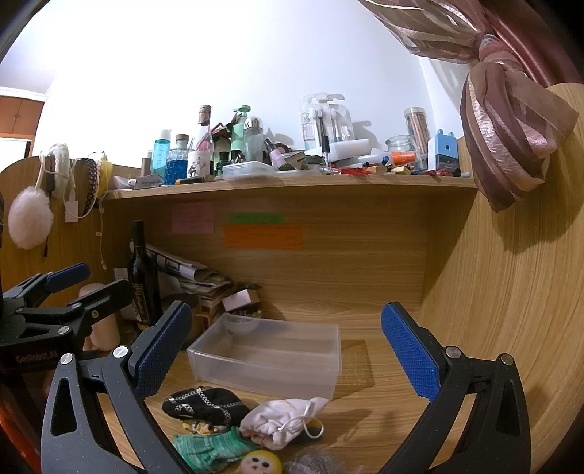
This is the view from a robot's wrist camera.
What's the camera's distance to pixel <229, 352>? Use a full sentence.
Relative to the camera, pixel <229, 352> sits at a depth of 44.5 cm.
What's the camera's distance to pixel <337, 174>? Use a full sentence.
Relative to the camera, pixel <337, 174> sits at a depth of 30.2 cm.
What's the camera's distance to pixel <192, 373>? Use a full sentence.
Relative to the camera, pixel <192, 373> sits at a depth of 36.1 cm.
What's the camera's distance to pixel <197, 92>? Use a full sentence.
Relative to the camera, pixel <197, 92> sits at a depth of 55.8 cm.
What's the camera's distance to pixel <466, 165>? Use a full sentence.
Relative to the camera, pixel <466, 165> sits at a depth of 28.0 cm.
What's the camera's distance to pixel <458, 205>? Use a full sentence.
Relative to the camera, pixel <458, 205> sits at a depth of 32.2 cm.
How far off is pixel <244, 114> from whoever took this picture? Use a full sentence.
The camera is separated from pixel <244, 114> by 47.7 cm.
